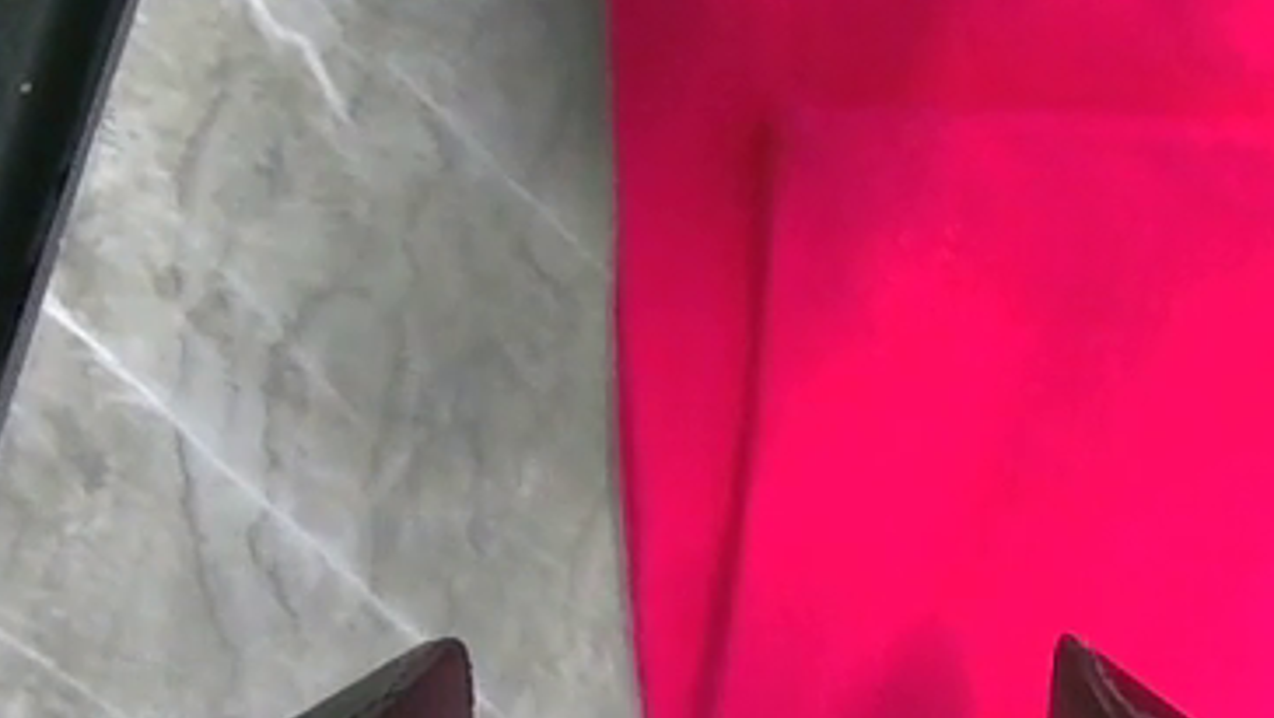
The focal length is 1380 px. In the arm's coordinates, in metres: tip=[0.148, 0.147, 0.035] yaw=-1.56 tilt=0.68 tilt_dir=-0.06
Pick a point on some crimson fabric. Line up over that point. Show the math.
Crimson fabric: at (1251, 148)
Going straight down, the gripper lands at: (748, 605)
Error right in the image ~ 0.063 m
Error up in the image ~ 0.057 m
Image right, in the arm's axes = (cos(yaw), sin(yaw)) = (cos(-1.56), sin(-1.56)) = (0.011, -1.000)
Image up, in the arm's axes = (-sin(yaw), cos(yaw)) = (1.000, 0.011)
Move = error right * image right + error up * image up = 0.063 * (0.011, -1.000) + 0.057 * (1.000, 0.011) = (0.058, -0.062) m
Target = tip + move = (0.148, 0.147) + (0.058, -0.062) = (0.206, 0.085) m
Length of the move = sqrt(0.058**2 + (-0.062)**2) = 0.085 m
Lined up to begin with (within 0.02 m)? 0.085 >= 0.02, so no
